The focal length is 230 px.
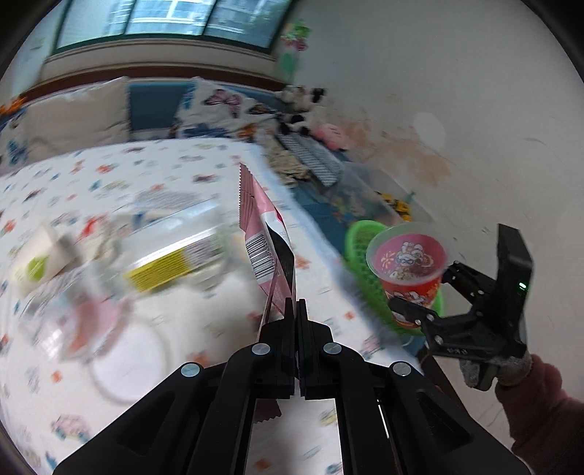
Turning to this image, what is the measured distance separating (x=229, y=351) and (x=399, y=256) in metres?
0.215

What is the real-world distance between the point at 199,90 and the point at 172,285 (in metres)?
1.102

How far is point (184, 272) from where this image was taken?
7.91 inches

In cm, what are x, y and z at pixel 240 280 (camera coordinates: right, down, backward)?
(-6.2, 3.9, -27.0)

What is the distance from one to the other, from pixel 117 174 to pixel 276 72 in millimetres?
1896

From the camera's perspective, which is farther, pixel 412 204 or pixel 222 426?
pixel 412 204

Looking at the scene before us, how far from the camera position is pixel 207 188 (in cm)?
37.1

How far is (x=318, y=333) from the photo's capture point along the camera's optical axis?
92 millimetres

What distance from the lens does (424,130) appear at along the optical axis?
0.819 meters

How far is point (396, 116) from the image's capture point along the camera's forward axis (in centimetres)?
91.3

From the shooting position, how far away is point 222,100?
0.934 meters

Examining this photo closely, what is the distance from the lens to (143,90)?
0.721 meters

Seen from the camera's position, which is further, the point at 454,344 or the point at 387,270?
the point at 387,270

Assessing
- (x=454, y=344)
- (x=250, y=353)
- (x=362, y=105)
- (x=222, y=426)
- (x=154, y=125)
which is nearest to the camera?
(x=222, y=426)

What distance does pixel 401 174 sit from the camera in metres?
0.984

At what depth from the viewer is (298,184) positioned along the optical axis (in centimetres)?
113.3

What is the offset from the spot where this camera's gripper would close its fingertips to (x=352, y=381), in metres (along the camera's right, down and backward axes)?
(0.019, 0.007, 0.071)

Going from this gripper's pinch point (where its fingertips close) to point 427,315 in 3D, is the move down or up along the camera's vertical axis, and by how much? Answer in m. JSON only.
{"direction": "down", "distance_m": 0.030}

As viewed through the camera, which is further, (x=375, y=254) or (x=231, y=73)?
(x=231, y=73)

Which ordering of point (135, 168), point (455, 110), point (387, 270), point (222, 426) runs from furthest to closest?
point (455, 110) > point (135, 168) > point (387, 270) > point (222, 426)

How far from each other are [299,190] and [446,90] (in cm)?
92.3

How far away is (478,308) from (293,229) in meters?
0.298

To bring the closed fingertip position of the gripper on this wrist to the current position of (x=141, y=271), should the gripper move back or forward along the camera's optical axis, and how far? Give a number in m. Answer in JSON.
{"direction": "forward", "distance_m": 0.036}

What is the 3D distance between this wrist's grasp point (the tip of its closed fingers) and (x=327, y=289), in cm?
18.9

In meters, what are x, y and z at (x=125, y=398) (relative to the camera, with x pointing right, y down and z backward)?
(-0.151, 0.136, -0.127)

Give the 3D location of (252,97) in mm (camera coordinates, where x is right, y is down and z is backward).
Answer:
(-231, -903, -1104)

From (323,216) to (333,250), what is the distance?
0.659 m
